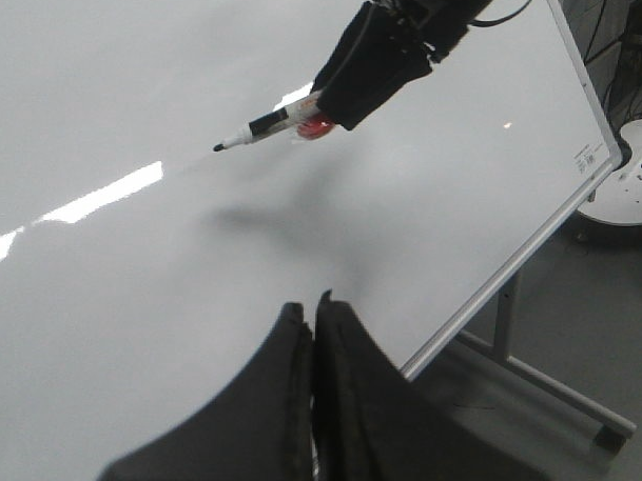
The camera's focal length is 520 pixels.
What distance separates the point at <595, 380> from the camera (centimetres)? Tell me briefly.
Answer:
Depth: 139.9 cm.
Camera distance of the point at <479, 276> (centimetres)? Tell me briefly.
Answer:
It's about 57.6 cm away.
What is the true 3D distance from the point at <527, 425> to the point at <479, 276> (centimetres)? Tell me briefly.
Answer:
Somewhere around 92.2 cm.
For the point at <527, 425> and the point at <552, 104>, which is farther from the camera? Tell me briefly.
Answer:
The point at <527, 425> is the more distant one.
